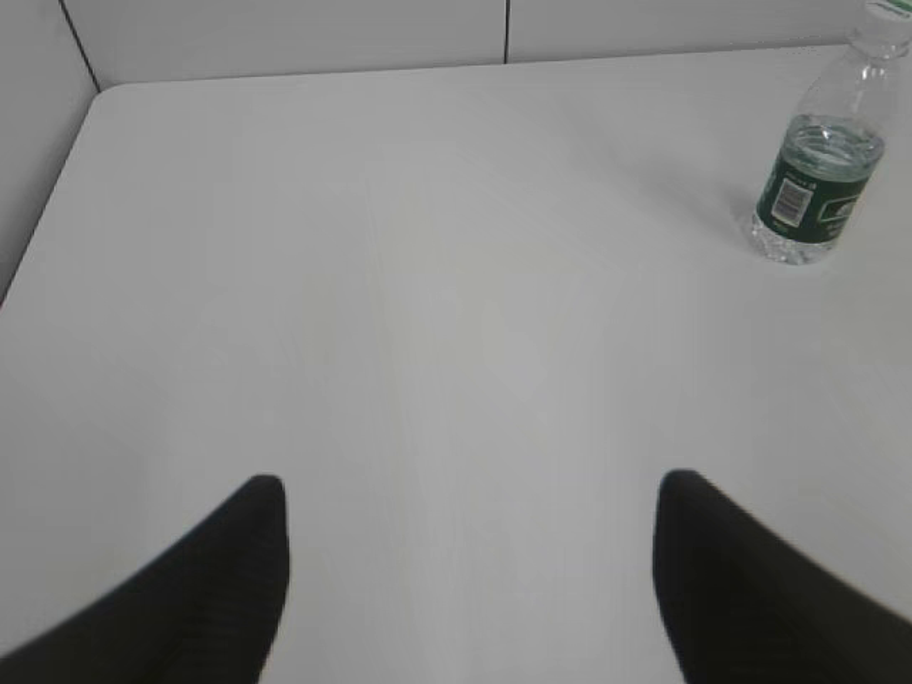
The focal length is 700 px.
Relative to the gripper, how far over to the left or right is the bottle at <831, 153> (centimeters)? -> Right: 23.5 centimetres.
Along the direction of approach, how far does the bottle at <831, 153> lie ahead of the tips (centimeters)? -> 36.2 centimetres.
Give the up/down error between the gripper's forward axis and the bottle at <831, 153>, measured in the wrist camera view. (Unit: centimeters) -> Up: 1.2 centimetres.
